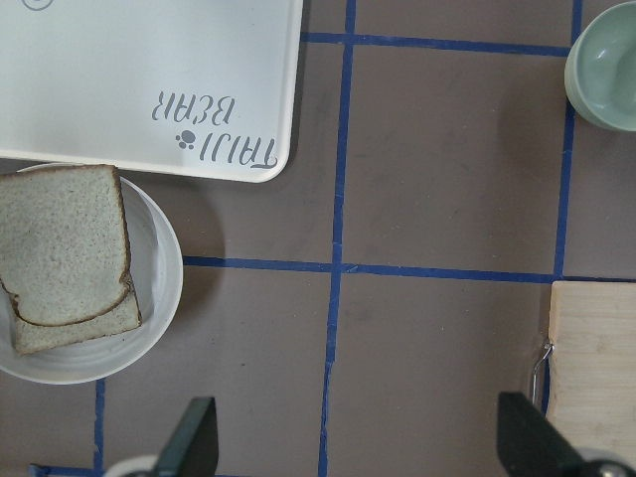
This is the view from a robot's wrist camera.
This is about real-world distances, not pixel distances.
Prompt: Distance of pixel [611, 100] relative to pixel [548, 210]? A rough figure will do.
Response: approx. 124 millimetres

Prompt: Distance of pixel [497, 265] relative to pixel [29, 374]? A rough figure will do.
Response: approx. 483 millimetres

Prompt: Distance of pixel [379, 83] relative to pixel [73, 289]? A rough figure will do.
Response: approx. 357 millimetres

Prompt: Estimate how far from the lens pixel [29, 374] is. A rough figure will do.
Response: approx. 447 millimetres

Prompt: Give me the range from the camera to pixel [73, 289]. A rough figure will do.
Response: approx. 419 millimetres

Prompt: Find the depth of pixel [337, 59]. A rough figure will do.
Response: approx. 476 millimetres

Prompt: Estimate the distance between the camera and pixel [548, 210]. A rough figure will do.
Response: approx. 486 millimetres

